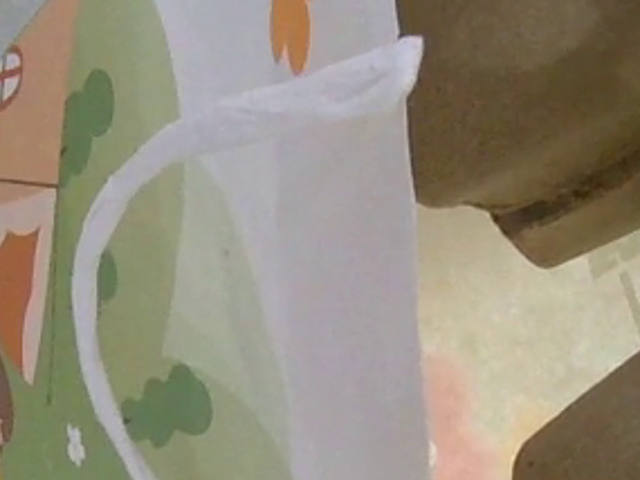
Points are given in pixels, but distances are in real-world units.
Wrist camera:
**what is distance between the point at 481,54 and the point at 504,128**
0.010 m

**what is distance between the point at 571,155 and the point at 623,137**
0.008 m

**what is distance between the point at 591,458 and the point at 546,140
Options: 0.043 m | 0.026 m**
0.043 m

**distance from camera to the point at 504,128?
Options: 0.056 m | 0.113 m**
0.113 m

**please estimate depth for the point at 448,45
Options: 0.065 m | 0.111 m**
0.111 m

**Please compare the point at 591,458 and the point at 546,140 and say which is nearer to the camera.
Options: the point at 591,458 | the point at 546,140**
the point at 591,458

**Need depth of the point at 571,155 from the camera.
Options: 0.115 m | 0.057 m**
0.115 m

**Depth estimate for the point at 623,137, please.
Options: 0.110 m | 0.196 m**
0.110 m

